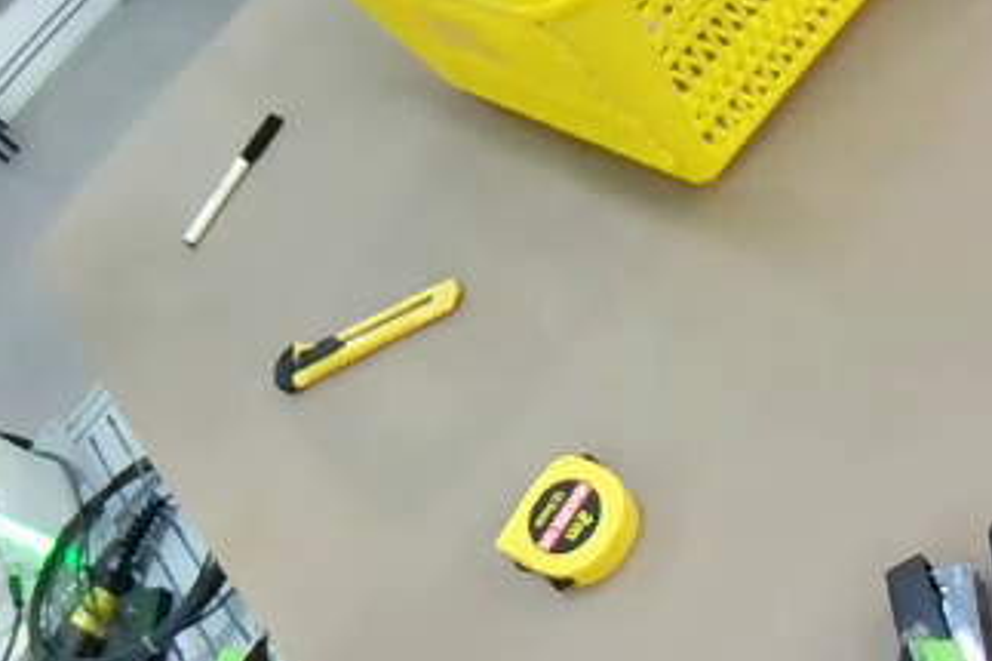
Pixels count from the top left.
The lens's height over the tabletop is 17 inches.
